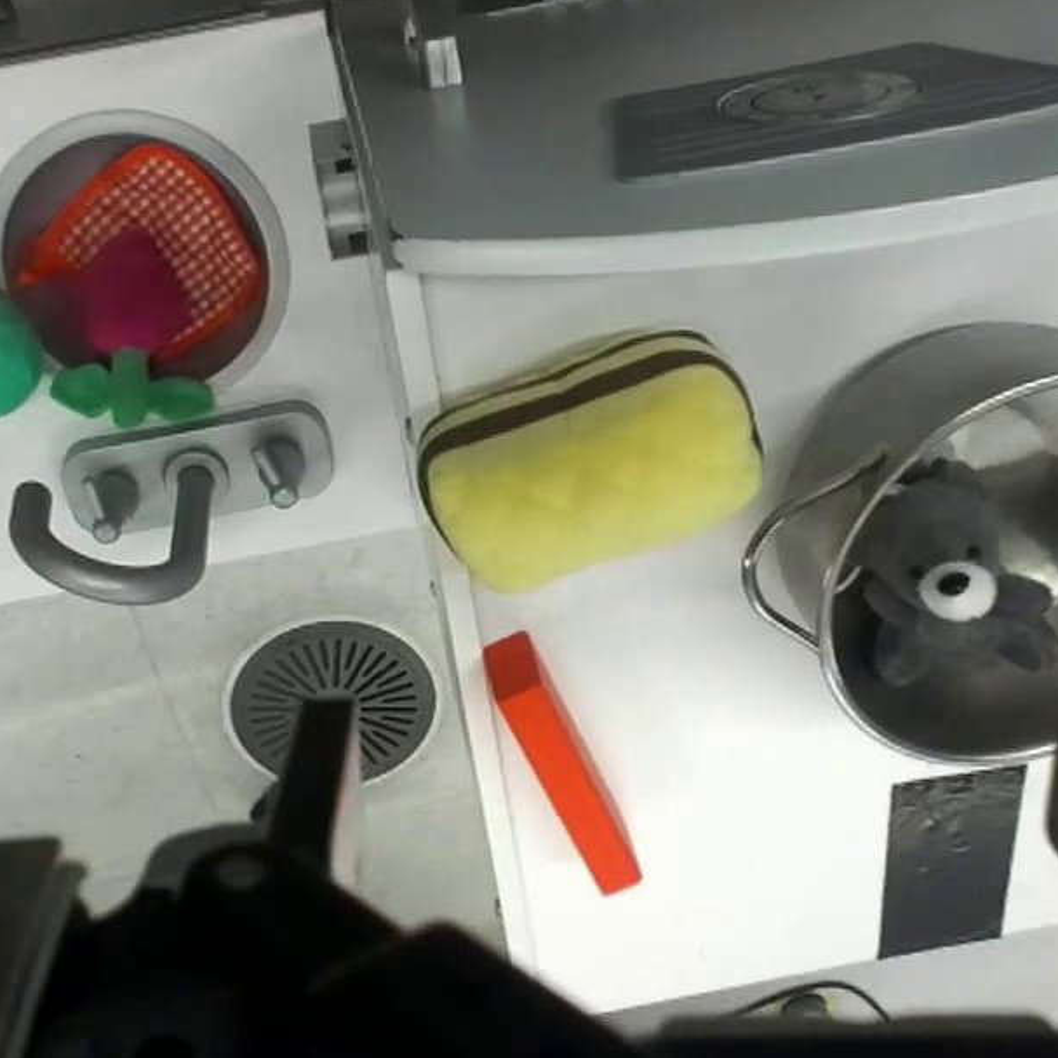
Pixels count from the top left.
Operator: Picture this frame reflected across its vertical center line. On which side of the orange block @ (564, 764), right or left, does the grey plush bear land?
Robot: left
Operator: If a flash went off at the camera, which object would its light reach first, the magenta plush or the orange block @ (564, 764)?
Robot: the orange block
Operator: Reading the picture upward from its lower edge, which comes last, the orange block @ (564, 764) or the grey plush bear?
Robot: the grey plush bear
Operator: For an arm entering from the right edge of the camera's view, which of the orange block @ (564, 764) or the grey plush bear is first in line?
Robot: the grey plush bear
